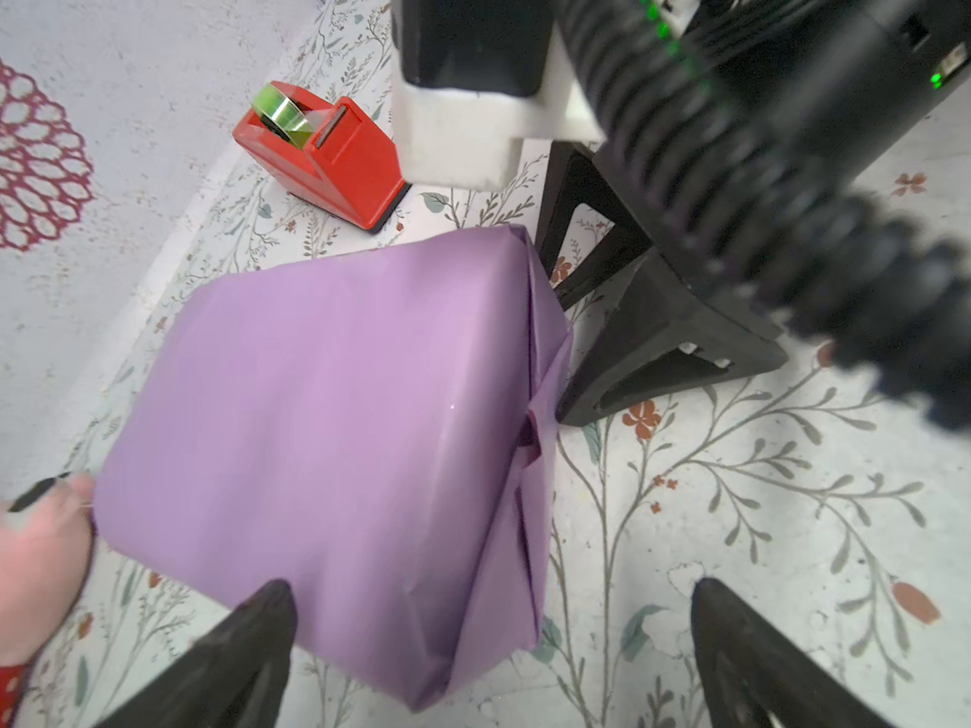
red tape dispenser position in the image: (319,147)
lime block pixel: not visible
